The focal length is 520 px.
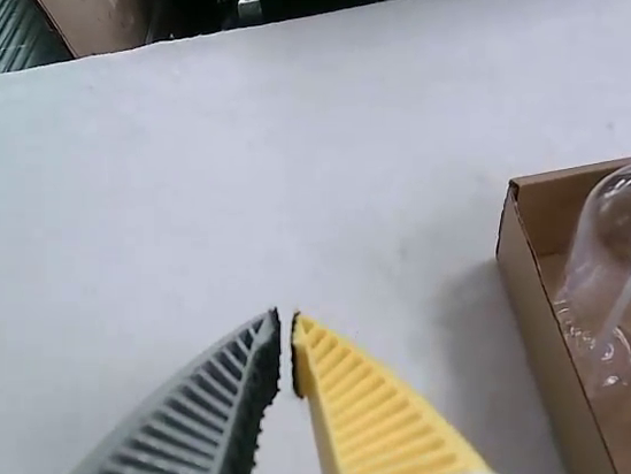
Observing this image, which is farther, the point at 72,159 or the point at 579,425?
the point at 72,159

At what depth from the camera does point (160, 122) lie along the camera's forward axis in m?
0.351

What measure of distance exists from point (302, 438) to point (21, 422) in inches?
5.00

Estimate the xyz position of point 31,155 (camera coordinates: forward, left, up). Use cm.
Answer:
(35.0, 18.9, 5.4)

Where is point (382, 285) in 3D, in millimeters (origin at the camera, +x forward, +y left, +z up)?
(245, -32, -23)

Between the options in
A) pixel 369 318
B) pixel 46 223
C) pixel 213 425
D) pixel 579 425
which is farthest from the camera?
pixel 46 223

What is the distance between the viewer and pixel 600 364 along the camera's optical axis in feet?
0.640

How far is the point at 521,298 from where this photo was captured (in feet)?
0.683

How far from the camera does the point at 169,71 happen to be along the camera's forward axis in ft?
1.269

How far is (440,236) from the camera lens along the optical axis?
258 millimetres

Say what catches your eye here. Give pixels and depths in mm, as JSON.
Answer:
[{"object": "box wall", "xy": [531, 303], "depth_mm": 193}]

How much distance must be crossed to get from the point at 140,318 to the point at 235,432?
7.06 inches

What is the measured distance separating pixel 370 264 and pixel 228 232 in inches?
3.18

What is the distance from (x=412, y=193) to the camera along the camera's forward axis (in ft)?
0.914

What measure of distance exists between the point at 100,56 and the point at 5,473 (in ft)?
1.032

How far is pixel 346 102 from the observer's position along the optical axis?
1.097 feet

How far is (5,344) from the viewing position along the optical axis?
257mm

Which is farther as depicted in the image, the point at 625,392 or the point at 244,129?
the point at 244,129
